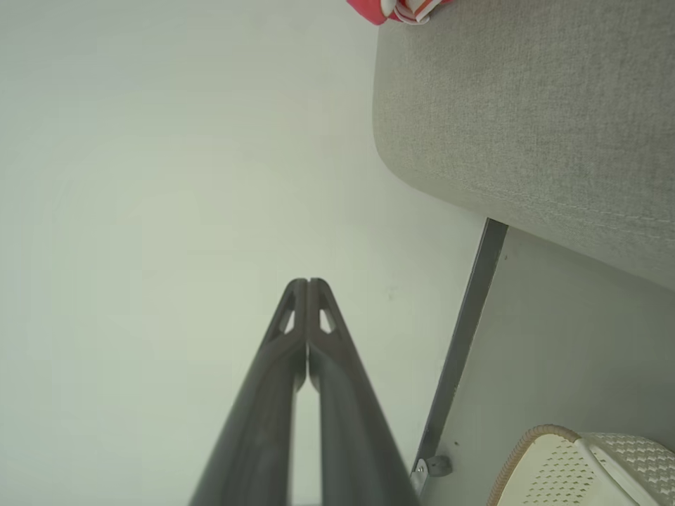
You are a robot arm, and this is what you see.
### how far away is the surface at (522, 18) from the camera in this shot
Approximately 19.2 centimetres

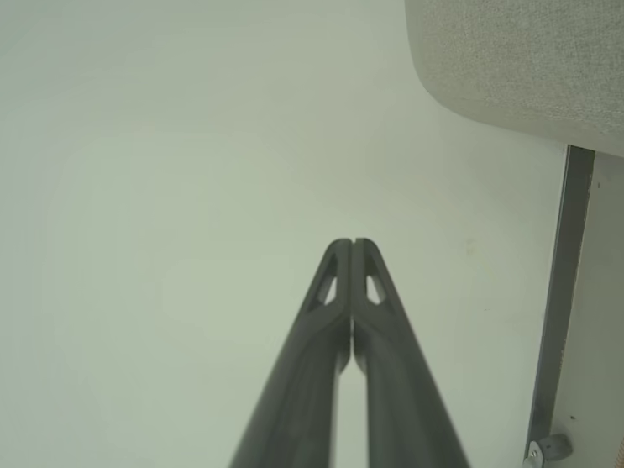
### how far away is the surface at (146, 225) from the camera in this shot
Approximately 64.4 centimetres

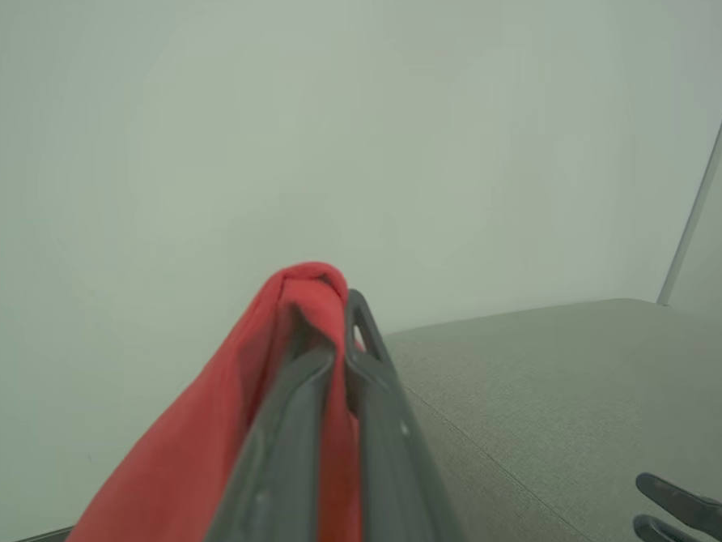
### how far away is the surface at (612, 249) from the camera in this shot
Approximately 119.4 centimetres

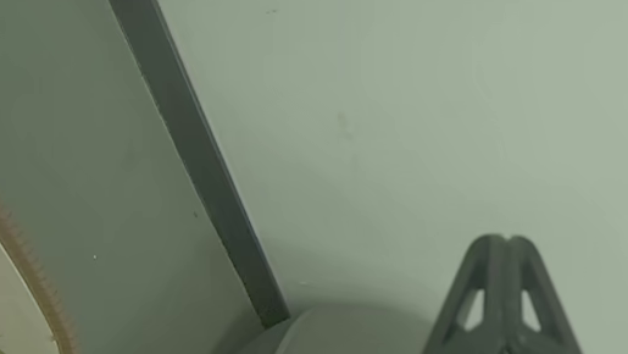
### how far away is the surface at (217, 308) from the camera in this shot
Approximately 85.0 centimetres

